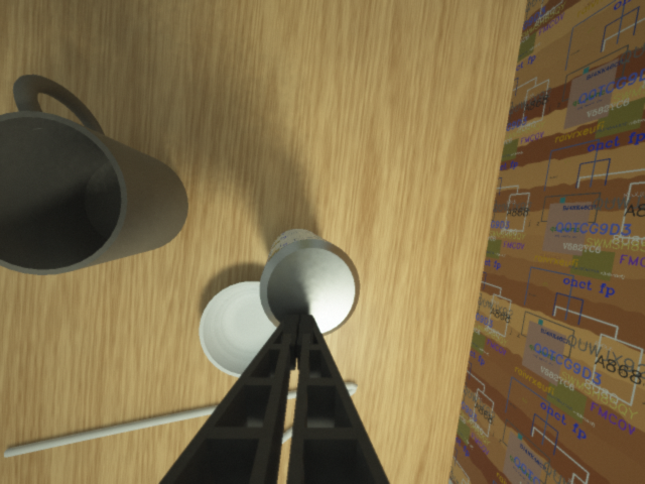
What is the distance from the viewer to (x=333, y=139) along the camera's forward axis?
27.5cm

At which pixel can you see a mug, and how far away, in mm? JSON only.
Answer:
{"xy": [77, 189], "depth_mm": 236}

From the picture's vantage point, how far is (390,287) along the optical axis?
0.296 meters

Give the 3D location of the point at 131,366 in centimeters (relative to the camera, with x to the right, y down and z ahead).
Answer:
(-17.7, 11.5, 26.8)

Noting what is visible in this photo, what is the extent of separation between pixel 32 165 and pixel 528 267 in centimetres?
72.2

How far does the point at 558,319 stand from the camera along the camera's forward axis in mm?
506

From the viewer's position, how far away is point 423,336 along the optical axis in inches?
12.03

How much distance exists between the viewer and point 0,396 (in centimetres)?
25.5

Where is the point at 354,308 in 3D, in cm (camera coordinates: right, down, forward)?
(1.7, 3.5, 15.4)

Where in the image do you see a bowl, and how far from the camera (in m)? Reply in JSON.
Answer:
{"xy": [235, 328], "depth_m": 0.274}

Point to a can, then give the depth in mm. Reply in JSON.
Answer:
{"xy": [308, 280], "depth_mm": 147}

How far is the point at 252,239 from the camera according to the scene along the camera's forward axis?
0.894ft

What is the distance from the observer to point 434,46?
28.0 cm

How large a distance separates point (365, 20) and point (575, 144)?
0.474 meters

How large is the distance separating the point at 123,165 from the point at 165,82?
133 millimetres

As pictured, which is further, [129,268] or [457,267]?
[457,267]

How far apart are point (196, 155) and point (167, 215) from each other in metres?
0.071

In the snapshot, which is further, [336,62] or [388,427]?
[388,427]

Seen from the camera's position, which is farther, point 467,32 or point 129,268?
point 467,32

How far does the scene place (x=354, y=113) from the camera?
275 millimetres
